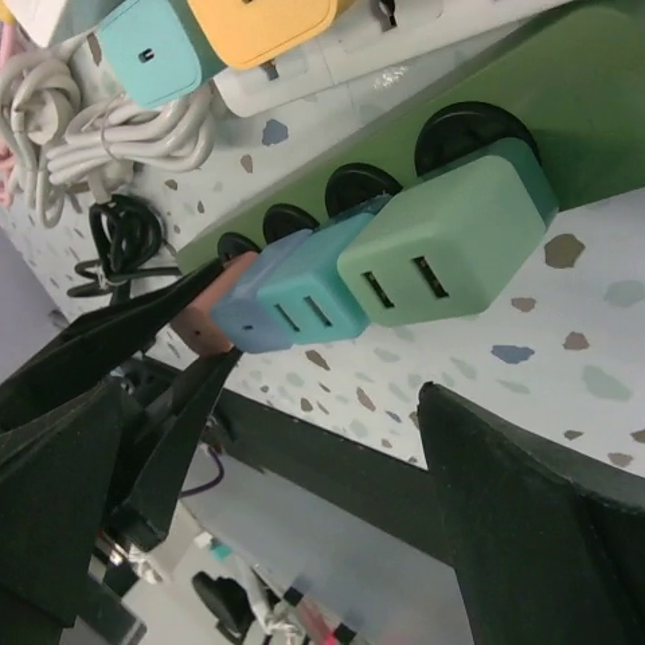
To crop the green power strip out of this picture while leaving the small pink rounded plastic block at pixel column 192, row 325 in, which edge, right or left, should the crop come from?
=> Right.
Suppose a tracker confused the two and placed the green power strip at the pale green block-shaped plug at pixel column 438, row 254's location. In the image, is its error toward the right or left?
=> Left.
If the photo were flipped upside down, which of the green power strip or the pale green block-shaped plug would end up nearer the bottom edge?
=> The green power strip.
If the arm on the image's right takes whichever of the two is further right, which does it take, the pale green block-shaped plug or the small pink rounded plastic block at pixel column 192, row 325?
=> The pale green block-shaped plug.
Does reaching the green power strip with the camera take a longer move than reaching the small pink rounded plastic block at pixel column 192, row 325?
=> No.
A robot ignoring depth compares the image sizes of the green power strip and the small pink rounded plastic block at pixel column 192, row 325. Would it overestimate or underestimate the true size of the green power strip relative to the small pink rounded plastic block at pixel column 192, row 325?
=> Overestimate.
